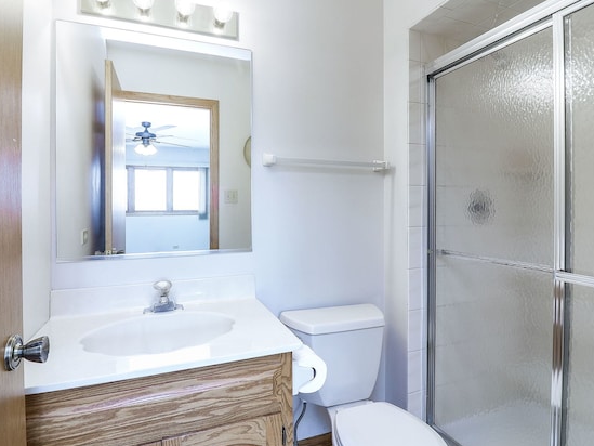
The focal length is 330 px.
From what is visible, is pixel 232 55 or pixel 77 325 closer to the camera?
pixel 77 325

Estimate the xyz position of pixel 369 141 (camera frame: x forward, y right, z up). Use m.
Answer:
(1.72, 0.37, 0.42)

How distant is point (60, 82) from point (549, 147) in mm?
1832

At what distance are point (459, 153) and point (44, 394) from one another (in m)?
1.77

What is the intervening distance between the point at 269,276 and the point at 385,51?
1.31 meters

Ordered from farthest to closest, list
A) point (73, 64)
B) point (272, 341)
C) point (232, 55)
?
point (232, 55) → point (73, 64) → point (272, 341)

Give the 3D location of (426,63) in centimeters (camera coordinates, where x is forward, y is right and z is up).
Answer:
(166, 64, 79)

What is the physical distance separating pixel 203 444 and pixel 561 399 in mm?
1256

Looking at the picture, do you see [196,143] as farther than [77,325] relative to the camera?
Yes

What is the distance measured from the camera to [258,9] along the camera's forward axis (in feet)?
4.84

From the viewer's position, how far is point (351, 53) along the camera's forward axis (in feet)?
5.47

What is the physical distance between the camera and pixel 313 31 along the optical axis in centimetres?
158

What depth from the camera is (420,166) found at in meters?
1.68

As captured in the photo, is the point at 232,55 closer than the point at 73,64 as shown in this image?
No

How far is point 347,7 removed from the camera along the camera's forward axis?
166cm

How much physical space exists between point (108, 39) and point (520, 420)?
229 centimetres

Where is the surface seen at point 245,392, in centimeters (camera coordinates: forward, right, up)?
(92, -15, -48)

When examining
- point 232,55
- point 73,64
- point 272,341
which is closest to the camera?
point 272,341

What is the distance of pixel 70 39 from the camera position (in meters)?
1.21

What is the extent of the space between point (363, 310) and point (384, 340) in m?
0.33

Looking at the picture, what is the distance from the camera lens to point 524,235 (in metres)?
1.37

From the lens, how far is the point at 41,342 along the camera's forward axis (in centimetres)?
63

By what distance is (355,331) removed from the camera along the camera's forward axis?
1423 millimetres
